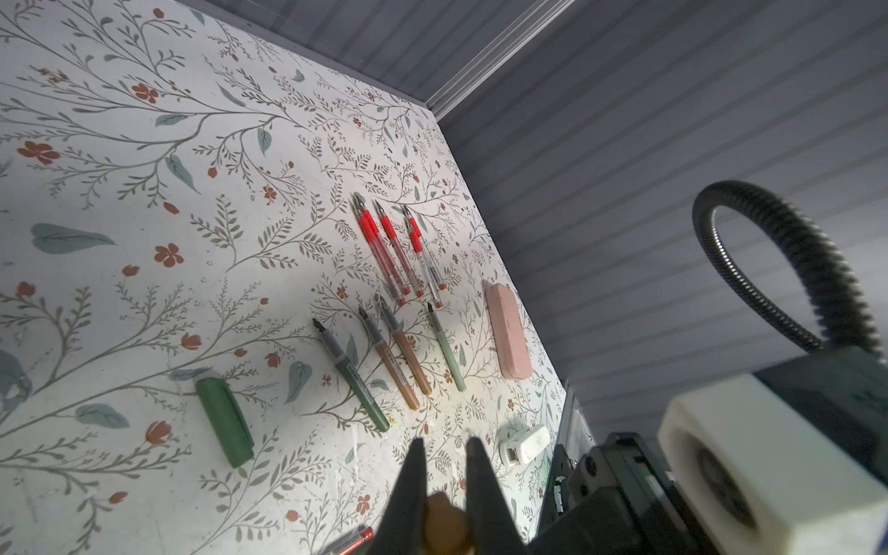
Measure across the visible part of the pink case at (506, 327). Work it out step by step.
Physical size ~ 16.5 cm
Edge pixels: (497, 284), (518, 379)
Size in pixels = sqrt((518 - 497)**2 + (379 - 284)**2) = 97 px
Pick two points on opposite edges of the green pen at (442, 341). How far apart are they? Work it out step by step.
Physical size ~ 12.0 cm
Edge pixels: (427, 305), (463, 391)
Size in pixels = sqrt((463 - 427)**2 + (391 - 305)**2) = 93 px
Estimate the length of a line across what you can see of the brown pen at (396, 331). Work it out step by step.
Physical size ~ 12.3 cm
Edge pixels: (379, 297), (429, 394)
Size in pixels = sqrt((429 - 379)**2 + (394 - 297)**2) = 109 px
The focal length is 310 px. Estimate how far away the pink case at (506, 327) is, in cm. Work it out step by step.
Distance = focal length * physical size / size in pixels = 310 * 16.5 / 97 = 52.7 cm
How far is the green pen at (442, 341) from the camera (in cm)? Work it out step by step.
Distance = focal length * physical size / size in pixels = 310 * 12.0 / 93 = 40.0 cm
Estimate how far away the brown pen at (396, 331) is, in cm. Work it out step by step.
Distance = focal length * physical size / size in pixels = 310 * 12.3 / 109 = 35.0 cm
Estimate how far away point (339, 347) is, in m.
0.29
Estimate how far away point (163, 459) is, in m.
0.18
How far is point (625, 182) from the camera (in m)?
0.65
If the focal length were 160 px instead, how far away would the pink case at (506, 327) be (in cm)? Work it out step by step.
Distance = focal length * physical size / size in pixels = 160 * 16.5 / 97 = 27.2 cm
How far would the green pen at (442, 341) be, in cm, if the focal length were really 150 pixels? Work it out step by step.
Distance = focal length * physical size / size in pixels = 150 * 12.0 / 93 = 19.4 cm
